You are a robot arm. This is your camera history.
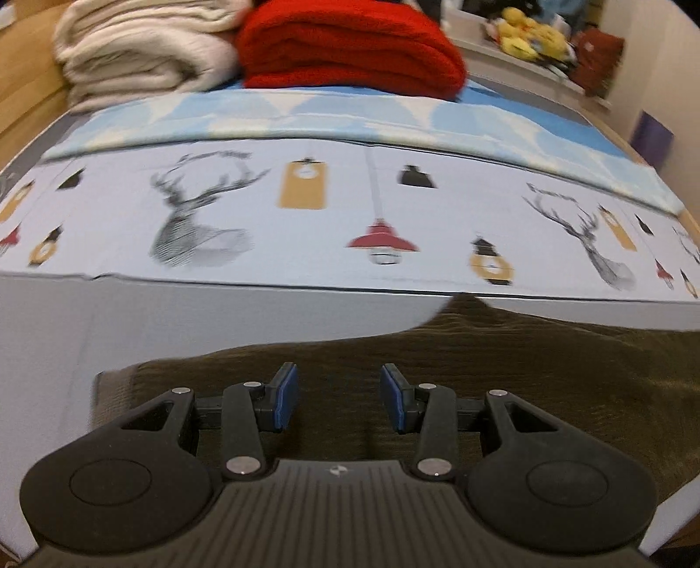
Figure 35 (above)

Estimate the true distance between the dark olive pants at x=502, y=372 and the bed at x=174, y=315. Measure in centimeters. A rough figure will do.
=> 30
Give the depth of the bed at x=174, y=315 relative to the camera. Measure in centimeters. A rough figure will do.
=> 28
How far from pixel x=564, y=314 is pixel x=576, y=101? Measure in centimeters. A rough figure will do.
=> 142
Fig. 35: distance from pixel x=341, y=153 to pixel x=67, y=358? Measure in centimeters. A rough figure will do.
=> 48
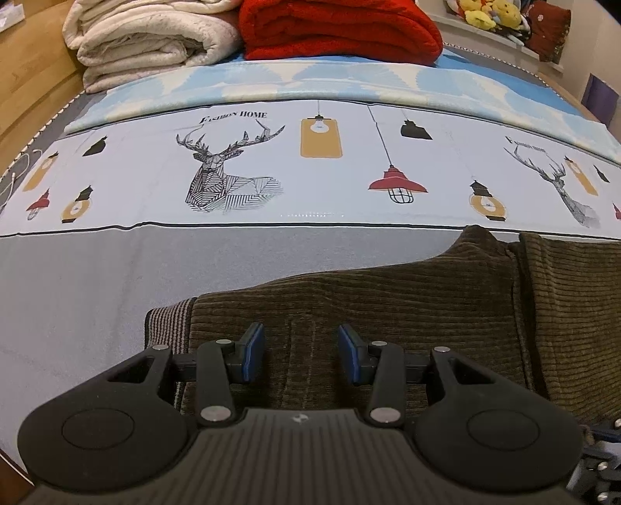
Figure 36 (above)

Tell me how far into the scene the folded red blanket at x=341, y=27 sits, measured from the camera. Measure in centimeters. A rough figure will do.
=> 57
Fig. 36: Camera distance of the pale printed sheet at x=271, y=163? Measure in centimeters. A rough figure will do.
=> 38
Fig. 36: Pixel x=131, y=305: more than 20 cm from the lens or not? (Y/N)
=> Y
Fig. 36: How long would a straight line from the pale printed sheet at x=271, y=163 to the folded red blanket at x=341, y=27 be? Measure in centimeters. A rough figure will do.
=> 53
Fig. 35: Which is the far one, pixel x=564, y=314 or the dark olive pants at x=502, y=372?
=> pixel x=564, y=314
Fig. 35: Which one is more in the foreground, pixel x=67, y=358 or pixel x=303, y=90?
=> pixel x=67, y=358
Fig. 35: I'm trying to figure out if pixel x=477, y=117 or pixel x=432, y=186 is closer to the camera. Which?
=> pixel x=432, y=186
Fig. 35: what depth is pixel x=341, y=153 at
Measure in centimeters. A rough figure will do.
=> 49
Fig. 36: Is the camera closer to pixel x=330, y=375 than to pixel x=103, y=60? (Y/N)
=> Y
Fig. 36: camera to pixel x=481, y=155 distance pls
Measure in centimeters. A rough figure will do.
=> 41
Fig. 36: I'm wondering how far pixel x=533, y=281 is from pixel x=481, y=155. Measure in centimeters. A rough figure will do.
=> 29
